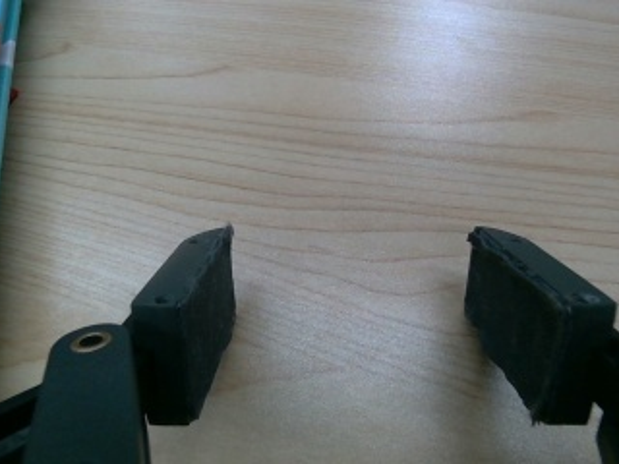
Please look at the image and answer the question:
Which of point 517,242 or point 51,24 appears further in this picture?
point 51,24

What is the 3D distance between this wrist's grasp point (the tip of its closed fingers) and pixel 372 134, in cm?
4.5

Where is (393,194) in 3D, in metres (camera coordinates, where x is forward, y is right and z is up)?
(0.124, 0.025, 0.011)

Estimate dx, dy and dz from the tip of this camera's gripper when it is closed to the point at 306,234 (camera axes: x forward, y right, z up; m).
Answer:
(0.007, -0.011, 0.006)

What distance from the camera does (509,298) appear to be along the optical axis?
75 millimetres

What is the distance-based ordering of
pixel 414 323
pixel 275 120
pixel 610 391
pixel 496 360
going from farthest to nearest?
1. pixel 275 120
2. pixel 414 323
3. pixel 496 360
4. pixel 610 391

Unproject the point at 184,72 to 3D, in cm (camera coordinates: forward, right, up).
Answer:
(15.4, -4.6, 5.8)

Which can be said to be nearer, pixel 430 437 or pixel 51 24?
pixel 430 437

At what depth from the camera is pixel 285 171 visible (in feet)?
0.426

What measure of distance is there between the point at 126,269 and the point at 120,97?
69mm

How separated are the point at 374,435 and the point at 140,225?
8.5cm

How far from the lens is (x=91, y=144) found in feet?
0.458

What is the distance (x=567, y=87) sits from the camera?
140 mm

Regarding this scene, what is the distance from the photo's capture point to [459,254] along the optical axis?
11.3 centimetres

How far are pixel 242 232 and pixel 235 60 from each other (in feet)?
0.241

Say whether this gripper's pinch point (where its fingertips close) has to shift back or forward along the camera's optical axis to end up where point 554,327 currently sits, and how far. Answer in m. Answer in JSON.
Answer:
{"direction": "back", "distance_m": 0.049}

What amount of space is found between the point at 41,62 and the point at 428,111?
0.145 meters

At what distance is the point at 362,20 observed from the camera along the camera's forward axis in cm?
16.3

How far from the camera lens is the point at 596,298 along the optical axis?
61 millimetres

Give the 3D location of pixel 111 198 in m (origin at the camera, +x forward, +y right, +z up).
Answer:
(0.129, -0.060, 0.010)

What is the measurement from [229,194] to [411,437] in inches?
3.21

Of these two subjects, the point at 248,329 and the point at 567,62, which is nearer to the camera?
the point at 248,329

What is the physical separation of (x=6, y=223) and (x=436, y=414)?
0.430 feet

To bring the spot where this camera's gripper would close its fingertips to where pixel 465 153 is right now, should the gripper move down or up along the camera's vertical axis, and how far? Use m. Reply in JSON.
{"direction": "up", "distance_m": 0.031}

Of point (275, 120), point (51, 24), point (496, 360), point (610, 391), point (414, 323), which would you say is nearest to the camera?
point (610, 391)

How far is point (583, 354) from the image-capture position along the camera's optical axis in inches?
2.48

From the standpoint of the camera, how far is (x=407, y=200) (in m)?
0.123
